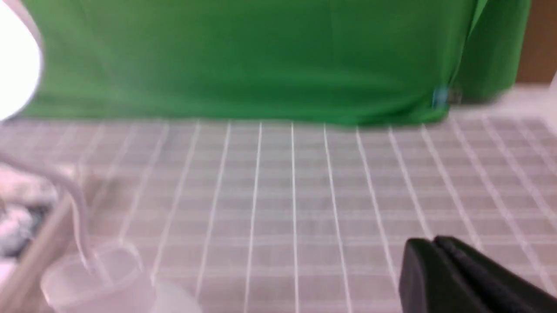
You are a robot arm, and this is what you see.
how far away is point [255, 287] from the camera in this shot
[centimetres] Roughly is fine.

38 centimeters.

How far apart are point [462, 251] and point [255, 287] in real space, point to point? [centimetres] Roughly is fine.

31 centimeters.

Let me know the depth of point [274, 247]. [centimetres] Roughly is fine.

41 centimeters.

Report the depth value at point [12, 278]. [centimetres] Roughly is fine.

36 centimeters.

Is it point [462, 251] or point [7, 290] that's closer to the camera?

Point [462, 251].

From where this photo was taken, how far away is point [239, 251]? [centimetres] Roughly is fine.

41 centimeters.

What depth would a depth sensor at the camera report for point [106, 182]? [centimetres] Roughly is fine.

49 centimeters.

How far apart are point [274, 247] and point [12, 278] in real space, point to point? [centimetres] Roughly is fine.

24 centimeters.

